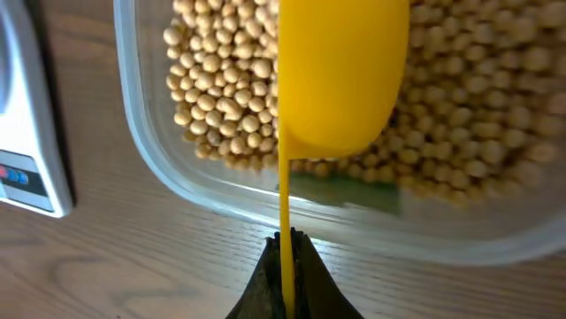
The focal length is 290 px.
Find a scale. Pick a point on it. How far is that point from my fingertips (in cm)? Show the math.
Where the fingertips would meet: at (279, 263), depth: about 9.5 cm
Scale: at (34, 186), depth: about 24.7 cm
Forward = object depth - fingertip depth = 24.7 - 9.5 = 15.2 cm
Right of the fingertips: about -21.4 cm
Down from the fingertips: about -1.0 cm
Straight-line distance = sqrt(forward^2 + right^2 + down^2) = sqrt(15.2^2 + (-21.4)^2 + (-1.0)^2) = 26.3 cm
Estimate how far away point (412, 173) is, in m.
0.11
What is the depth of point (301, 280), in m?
0.07
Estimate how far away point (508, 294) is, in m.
0.16
